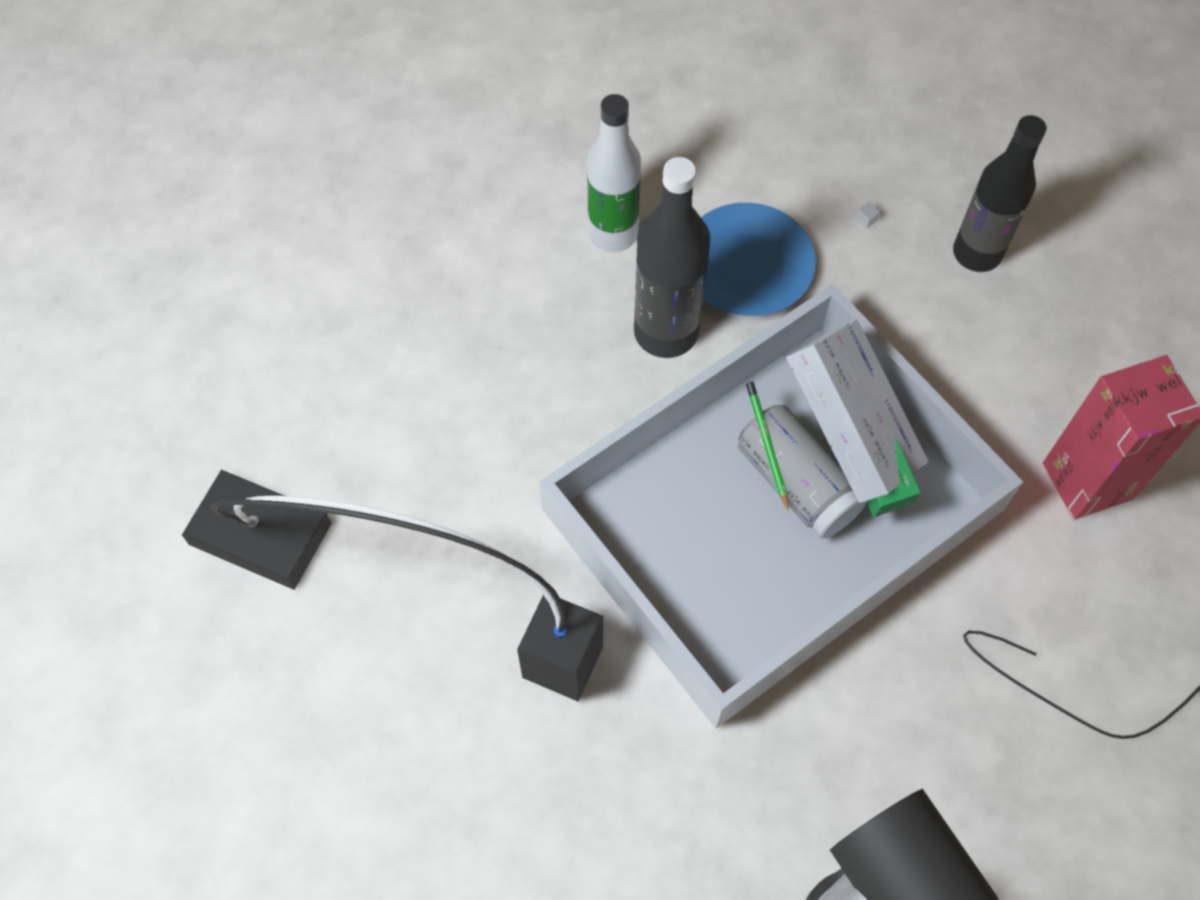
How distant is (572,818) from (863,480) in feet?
1.468

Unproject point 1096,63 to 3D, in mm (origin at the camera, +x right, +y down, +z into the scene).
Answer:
(631, -491, 1777)

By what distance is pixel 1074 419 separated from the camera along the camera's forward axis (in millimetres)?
1434

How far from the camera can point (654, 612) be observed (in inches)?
54.52

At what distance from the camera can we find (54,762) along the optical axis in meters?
1.397

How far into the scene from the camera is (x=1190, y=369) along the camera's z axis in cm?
158.7

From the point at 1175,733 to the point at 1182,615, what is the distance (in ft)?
0.420

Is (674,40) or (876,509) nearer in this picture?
(876,509)

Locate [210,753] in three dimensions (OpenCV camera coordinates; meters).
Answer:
(-0.390, 0.304, 1.401)

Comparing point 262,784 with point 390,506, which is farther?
point 390,506

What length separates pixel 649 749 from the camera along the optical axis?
140.2 centimetres

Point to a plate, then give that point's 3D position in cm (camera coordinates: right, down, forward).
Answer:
(756,259), at (18.4, -22.4, 164.6)

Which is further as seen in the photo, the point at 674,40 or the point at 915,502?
the point at 674,40

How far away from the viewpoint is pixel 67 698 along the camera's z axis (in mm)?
1425

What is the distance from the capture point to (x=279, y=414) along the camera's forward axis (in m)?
1.564

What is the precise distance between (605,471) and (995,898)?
73.6 cm

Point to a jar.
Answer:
[802,472]

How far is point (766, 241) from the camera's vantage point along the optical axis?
1657 mm

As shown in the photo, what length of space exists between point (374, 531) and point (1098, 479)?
756 millimetres
